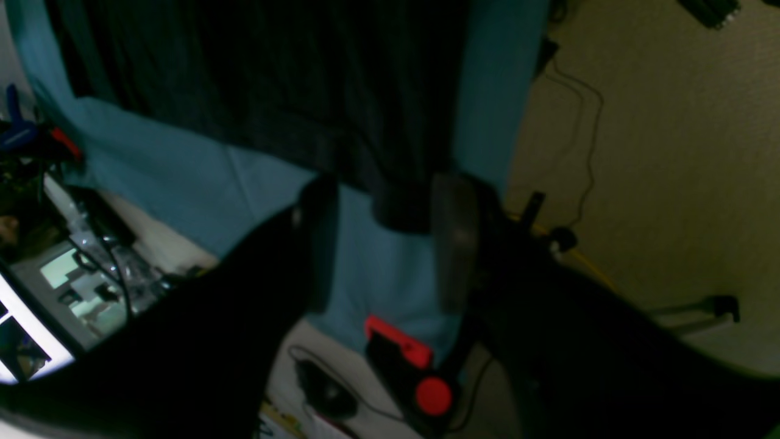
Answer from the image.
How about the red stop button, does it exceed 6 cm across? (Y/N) N.
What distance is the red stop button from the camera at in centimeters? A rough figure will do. 23
